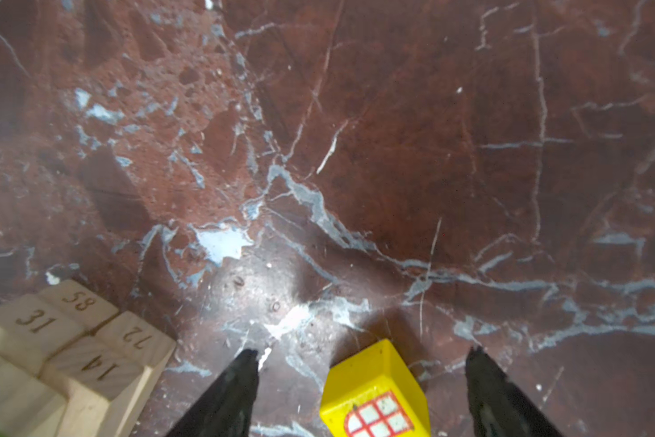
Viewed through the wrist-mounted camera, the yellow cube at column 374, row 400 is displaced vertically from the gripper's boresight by 1.6 centimeters down.
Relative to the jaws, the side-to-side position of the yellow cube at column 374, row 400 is 0.7 centimeters right.
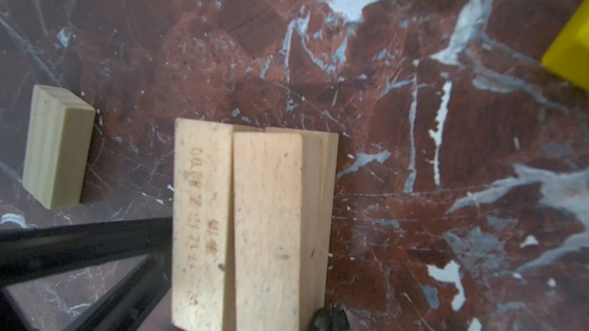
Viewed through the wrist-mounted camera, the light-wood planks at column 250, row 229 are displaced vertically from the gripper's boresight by 3.7 centimeters up.
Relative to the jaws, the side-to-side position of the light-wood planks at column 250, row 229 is 2.4 centimeters left.
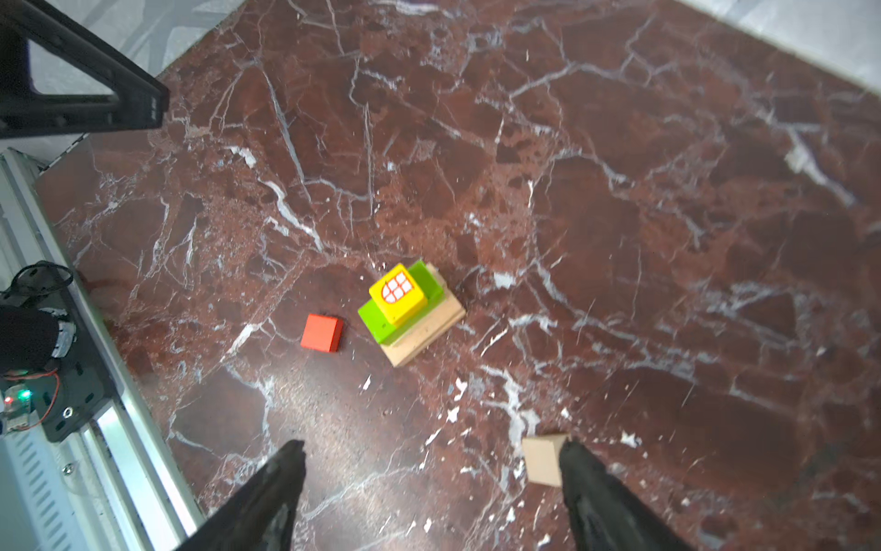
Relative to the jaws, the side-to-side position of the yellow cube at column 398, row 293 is 1.9 centimeters left.
